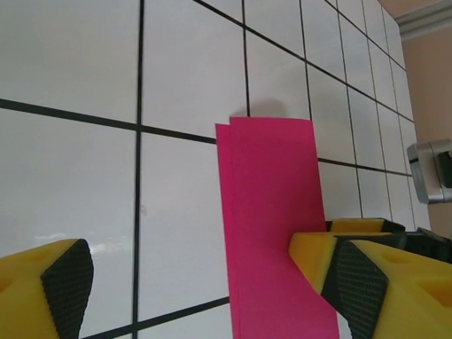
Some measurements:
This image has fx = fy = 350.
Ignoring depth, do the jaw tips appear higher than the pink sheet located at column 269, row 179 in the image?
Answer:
no
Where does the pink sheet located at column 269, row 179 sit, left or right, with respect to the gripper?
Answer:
right
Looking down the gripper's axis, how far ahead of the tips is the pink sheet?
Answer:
0.14 m
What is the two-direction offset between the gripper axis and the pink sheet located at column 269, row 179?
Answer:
right 0.04 m / down 0.07 m
